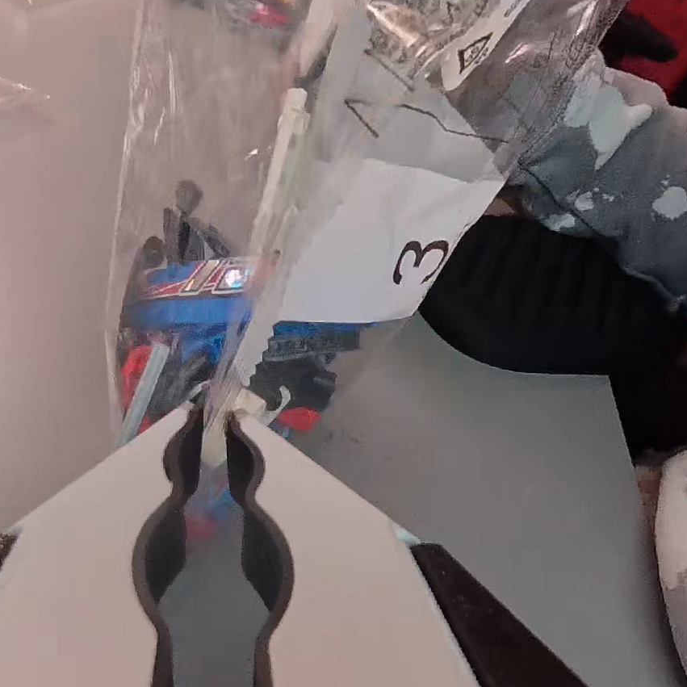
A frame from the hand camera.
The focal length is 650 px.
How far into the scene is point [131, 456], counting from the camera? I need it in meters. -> 0.108 m
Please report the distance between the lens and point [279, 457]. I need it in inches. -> 4.5 in
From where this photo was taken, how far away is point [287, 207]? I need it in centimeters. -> 13.1 cm
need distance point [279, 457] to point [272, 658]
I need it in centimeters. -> 4.6 cm
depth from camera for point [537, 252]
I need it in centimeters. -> 45.4 cm
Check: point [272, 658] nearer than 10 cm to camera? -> yes
